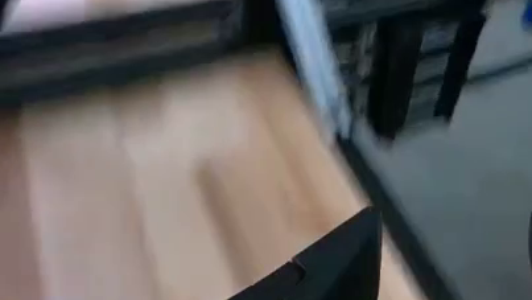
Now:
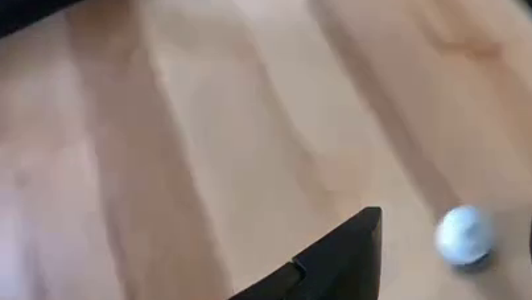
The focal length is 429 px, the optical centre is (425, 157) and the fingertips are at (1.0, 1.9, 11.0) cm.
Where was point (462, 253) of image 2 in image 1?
out of view
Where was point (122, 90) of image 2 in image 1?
out of view
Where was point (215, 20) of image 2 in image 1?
[102, 159]
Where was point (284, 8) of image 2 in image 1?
[168, 162]
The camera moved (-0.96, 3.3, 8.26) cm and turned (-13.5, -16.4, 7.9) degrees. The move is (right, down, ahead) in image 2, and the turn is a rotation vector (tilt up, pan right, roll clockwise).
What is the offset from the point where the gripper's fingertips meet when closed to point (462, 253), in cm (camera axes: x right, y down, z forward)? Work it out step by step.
In image 1: out of view, so can't triangulate
Depth by eye ≈ 13.5 cm
Right of the camera = (x − centre x) × depth ÷ focal length = (462 − 425) × 13.5 ÷ 429 = 1.2 cm
Down from the camera = (y − centre y) × depth ÷ focal length = (253 − 157) × 13.5 ÷ 429 = 3.0 cm
From the fingertips = (right, down, depth) − fingertips = (1.2, 3.0, 13.5) − (1.0, 1.9, 11.0) = (0.2, 1.1, 2.5) cm
Would closing now pinch that exact spot? no
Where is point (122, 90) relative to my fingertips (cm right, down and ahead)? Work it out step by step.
In image 1: out of view, so can't triangulate
Depth by eye ≈ 22.9 cm
Right of the camera ≈ -16.4 cm
Down from the camera ≈ -3.6 cm
From the fingertips = (right, down, depth) − fingertips = (-16.4, -3.6, 22.9) − (1.0, 1.9, 11.0) = (-17.4, -5.5, 11.9) cm
Would closing now pinch that exact spot? no
